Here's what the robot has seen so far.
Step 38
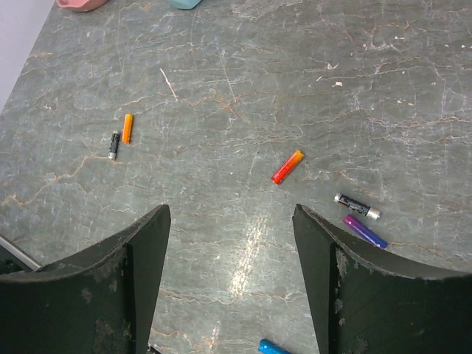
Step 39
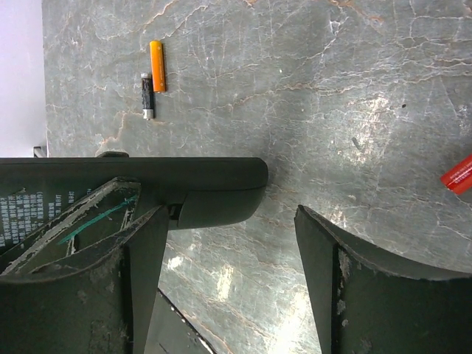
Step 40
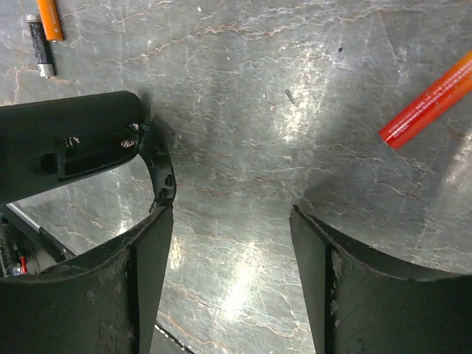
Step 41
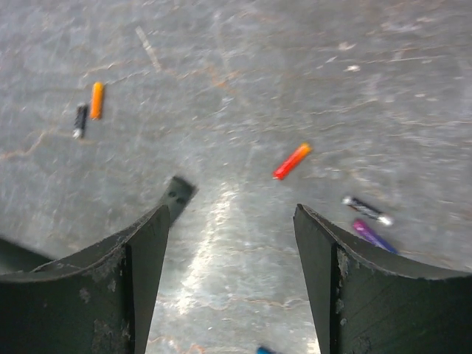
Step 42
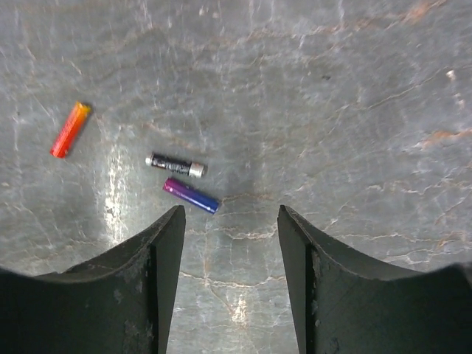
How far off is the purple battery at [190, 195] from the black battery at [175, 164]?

approx. 2.5 centimeters

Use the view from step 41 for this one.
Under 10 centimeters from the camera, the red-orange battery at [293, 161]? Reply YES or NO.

NO

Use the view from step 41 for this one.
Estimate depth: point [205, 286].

approx. 28.5 centimeters

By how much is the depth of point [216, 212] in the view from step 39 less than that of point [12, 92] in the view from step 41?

21.8 centimeters

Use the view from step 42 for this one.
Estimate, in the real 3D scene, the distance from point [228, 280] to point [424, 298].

approx. 19.9 centimeters

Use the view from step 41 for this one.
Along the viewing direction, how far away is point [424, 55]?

approx. 26.3 centimeters

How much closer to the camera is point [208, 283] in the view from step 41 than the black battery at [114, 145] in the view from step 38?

12.6 centimeters

